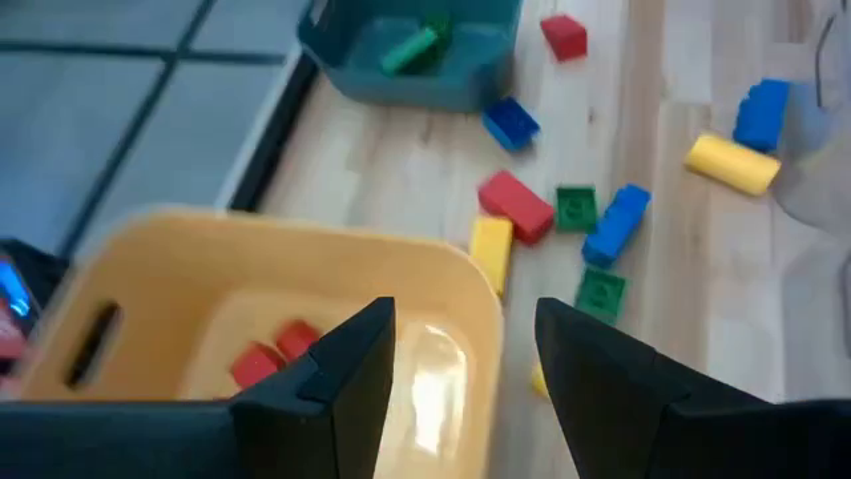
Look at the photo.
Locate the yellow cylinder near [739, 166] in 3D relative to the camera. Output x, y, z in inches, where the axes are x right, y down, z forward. (9.7, -2.4, 13.3)
